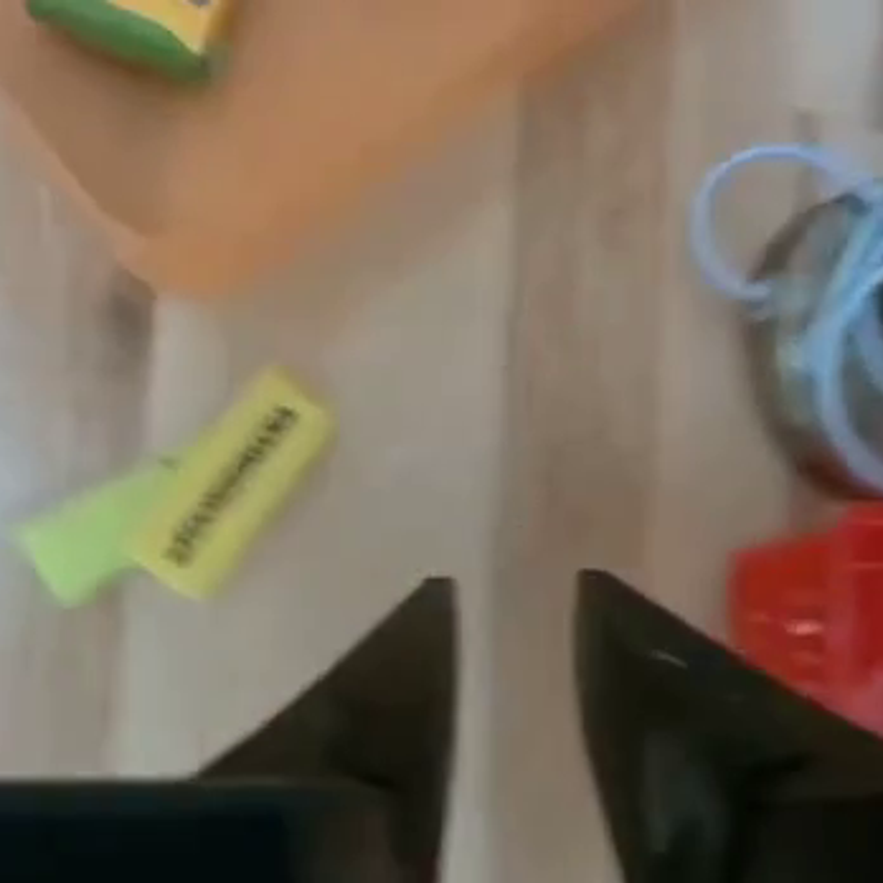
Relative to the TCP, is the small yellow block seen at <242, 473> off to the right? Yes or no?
No.

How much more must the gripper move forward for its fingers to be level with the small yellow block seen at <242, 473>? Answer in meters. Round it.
About 0.08 meters.

